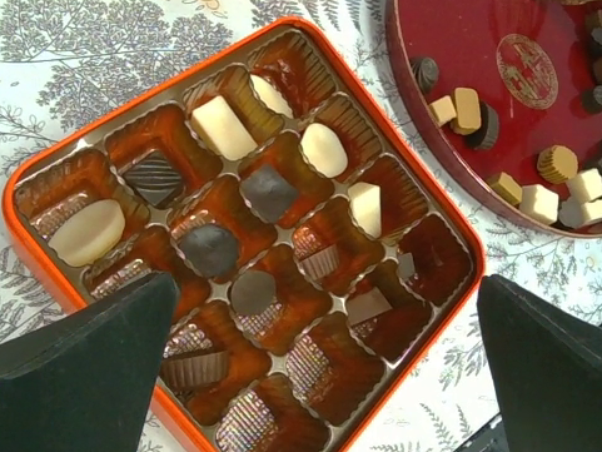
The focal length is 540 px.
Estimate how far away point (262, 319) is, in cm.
28.0
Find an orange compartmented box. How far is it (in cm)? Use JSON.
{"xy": [252, 214], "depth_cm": 27.0}
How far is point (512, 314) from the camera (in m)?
0.123
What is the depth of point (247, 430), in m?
0.266
